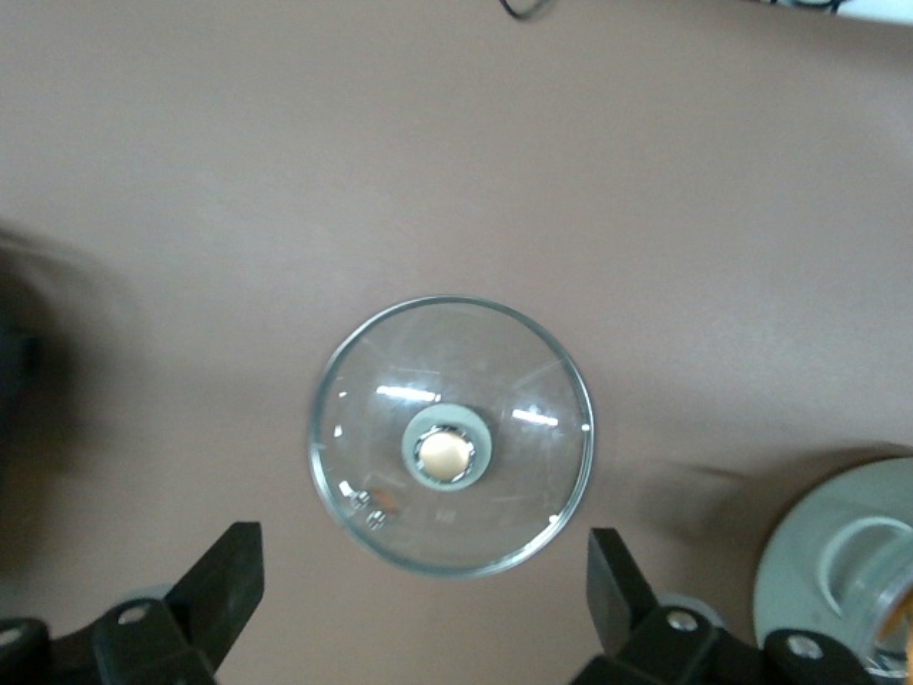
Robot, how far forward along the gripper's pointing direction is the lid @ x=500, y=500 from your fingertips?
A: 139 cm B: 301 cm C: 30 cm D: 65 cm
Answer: C
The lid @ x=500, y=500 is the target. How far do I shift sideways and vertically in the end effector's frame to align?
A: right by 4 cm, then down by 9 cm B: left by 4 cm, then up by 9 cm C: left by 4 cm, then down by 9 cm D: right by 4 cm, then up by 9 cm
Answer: A
